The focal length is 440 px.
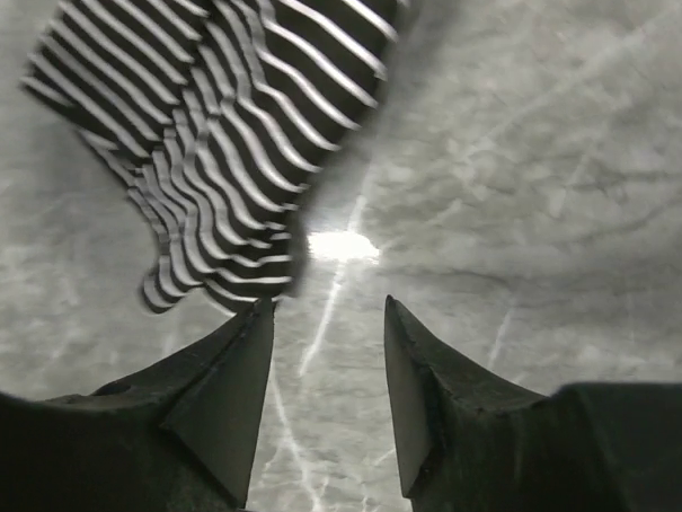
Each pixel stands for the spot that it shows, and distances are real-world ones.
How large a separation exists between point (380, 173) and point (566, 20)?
84 millimetres

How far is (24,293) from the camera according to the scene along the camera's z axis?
11.25 inches

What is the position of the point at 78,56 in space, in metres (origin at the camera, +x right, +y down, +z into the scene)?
(-0.125, -0.095, 0.209)

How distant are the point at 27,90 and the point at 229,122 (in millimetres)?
113

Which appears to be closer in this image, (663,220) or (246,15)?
(663,220)

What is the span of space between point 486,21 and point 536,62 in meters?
0.02

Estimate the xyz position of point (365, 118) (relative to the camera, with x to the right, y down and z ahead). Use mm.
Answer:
(10, -56, 181)

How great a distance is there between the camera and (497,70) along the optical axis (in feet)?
0.53

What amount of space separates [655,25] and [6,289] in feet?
1.21

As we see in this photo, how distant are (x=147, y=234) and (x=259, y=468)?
15.0 centimetres

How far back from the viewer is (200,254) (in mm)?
210

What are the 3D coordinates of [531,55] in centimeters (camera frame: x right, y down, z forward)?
(6.8, -7.1, 15.5)

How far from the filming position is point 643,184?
6.11 inches

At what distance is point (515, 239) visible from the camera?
175mm

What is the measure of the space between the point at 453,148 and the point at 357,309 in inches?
3.30

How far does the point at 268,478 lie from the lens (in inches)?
10.24

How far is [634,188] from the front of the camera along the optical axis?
0.16 m

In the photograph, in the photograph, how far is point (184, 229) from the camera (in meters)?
0.22

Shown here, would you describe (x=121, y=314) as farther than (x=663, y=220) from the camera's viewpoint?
Yes

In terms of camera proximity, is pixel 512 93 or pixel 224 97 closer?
pixel 512 93

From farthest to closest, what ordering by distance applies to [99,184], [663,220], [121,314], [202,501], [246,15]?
[121,314] → [99,184] → [246,15] → [663,220] → [202,501]

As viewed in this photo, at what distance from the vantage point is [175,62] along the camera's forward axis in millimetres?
198

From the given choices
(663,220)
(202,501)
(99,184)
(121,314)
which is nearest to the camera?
(202,501)
